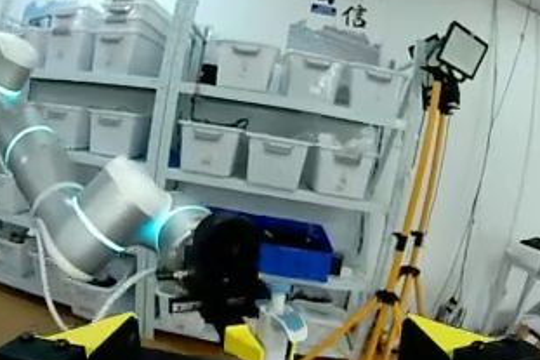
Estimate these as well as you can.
width across the white box seen at x=209, y=148: 27 cm
range to the white box seen at x=209, y=148: 165 cm
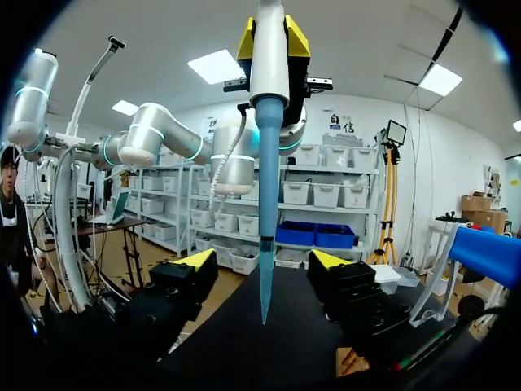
range to the white box seen at x=295, y=191: 175 cm
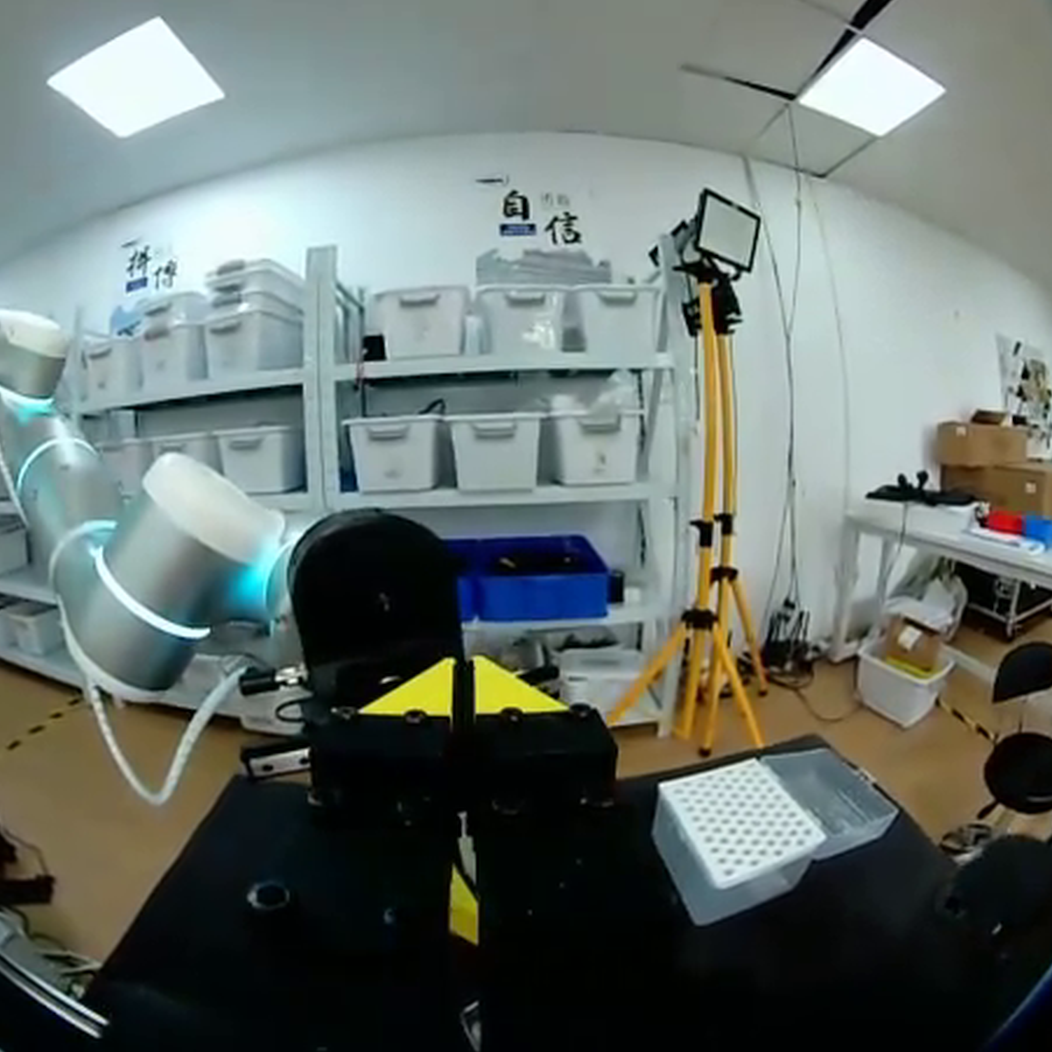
range to the rack seen at x=330, y=386: 153 cm
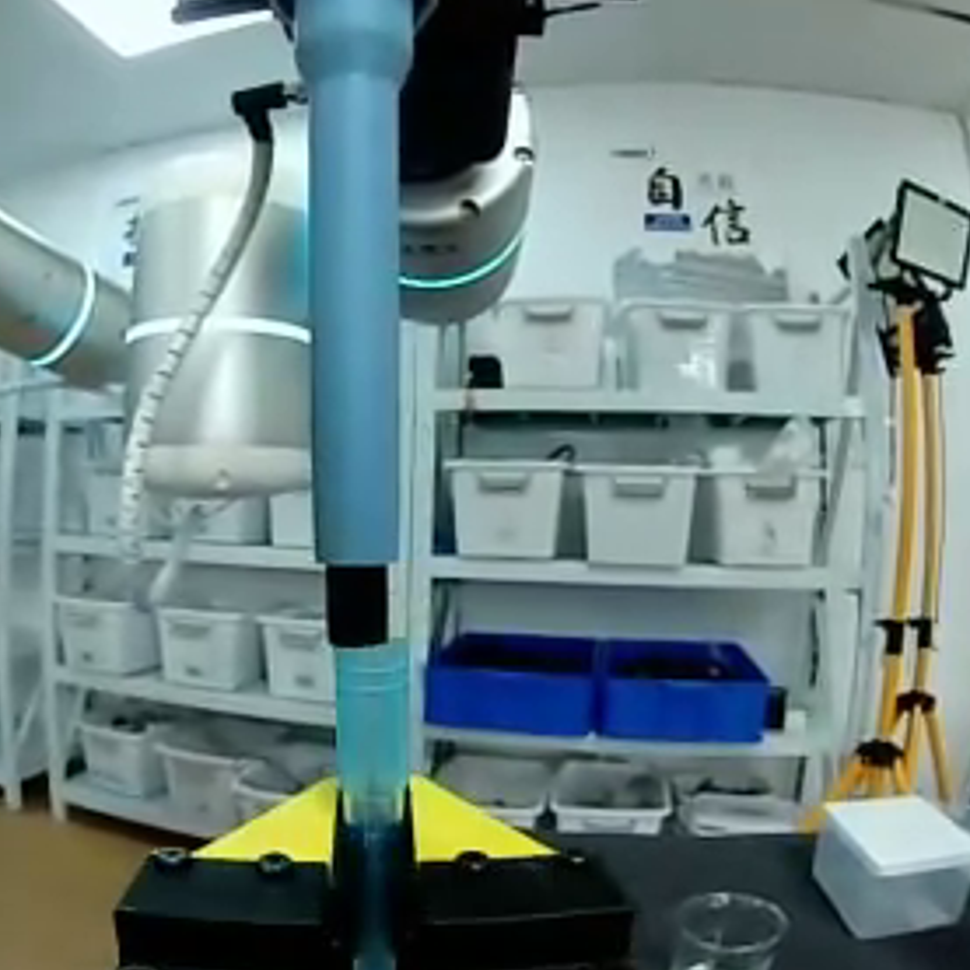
range to the white box seen at x=499, y=495: 174 cm
